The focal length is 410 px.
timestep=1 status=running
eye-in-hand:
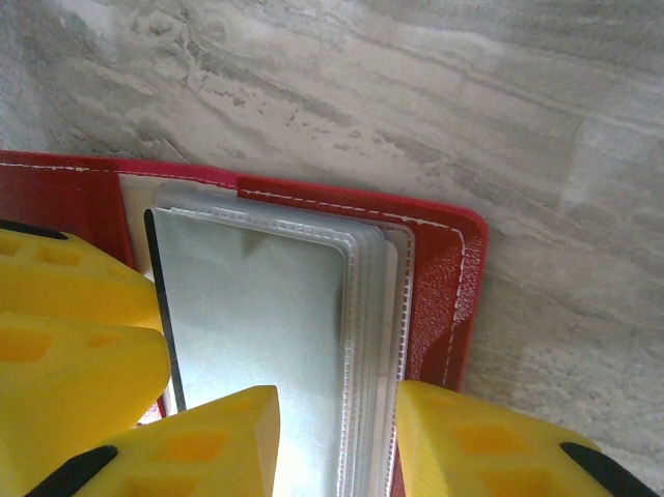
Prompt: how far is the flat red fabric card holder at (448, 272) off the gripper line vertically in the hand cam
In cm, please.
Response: You need 3.4 cm up.

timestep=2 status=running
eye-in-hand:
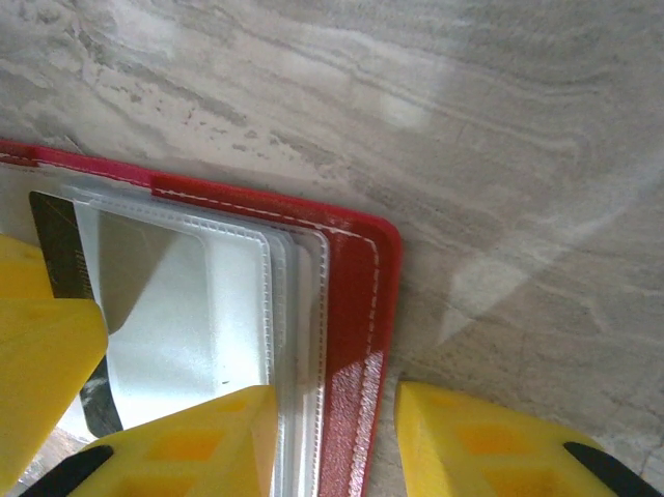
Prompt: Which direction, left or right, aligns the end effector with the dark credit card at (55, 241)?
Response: I'd say left.

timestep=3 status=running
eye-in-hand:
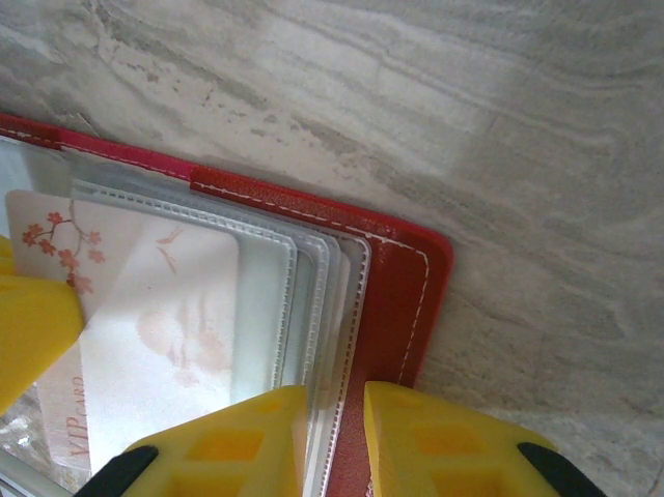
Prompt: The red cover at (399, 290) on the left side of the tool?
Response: No.

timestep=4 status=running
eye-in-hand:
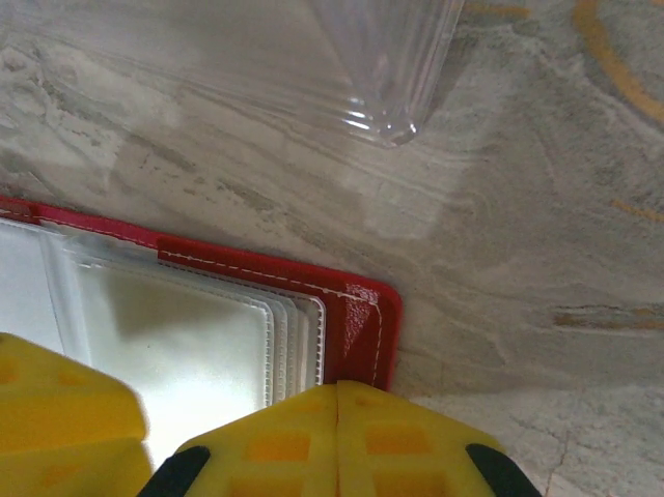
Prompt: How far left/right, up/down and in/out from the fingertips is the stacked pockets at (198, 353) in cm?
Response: That's 3.4 cm left, 0.6 cm up and 0.9 cm forward.

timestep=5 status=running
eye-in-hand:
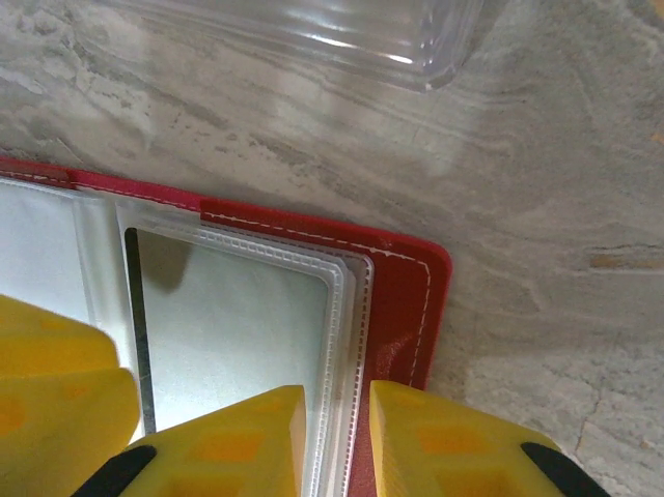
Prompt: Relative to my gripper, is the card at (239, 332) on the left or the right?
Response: The card at (239, 332)? left.

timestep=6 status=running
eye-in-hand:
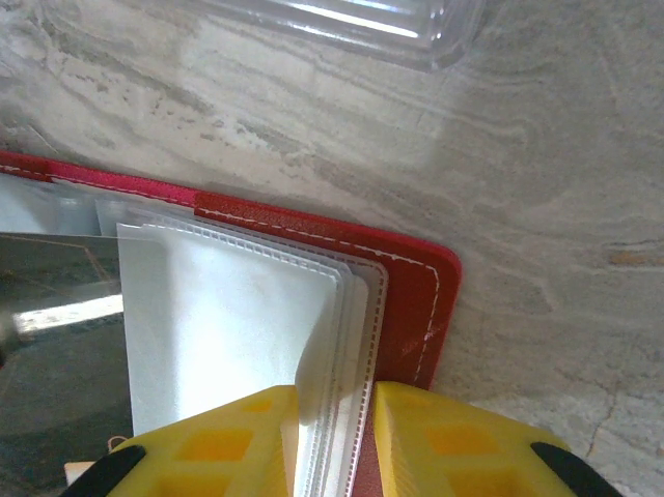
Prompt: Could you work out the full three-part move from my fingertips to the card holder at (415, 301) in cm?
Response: To get to the card holder at (415, 301): 1.5 cm right, 2.9 cm up and 0.2 cm back.

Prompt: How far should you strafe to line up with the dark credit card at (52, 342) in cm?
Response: 8.3 cm left, roughly.

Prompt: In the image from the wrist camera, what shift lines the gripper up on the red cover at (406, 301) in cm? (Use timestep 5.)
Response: Shift 1.4 cm right and 2.6 cm up.

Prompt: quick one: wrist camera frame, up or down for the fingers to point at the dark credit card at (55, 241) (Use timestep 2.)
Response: It has to go up to point at the dark credit card at (55, 241).

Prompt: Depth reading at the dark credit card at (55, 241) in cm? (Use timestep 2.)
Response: The depth is 10.6 cm.

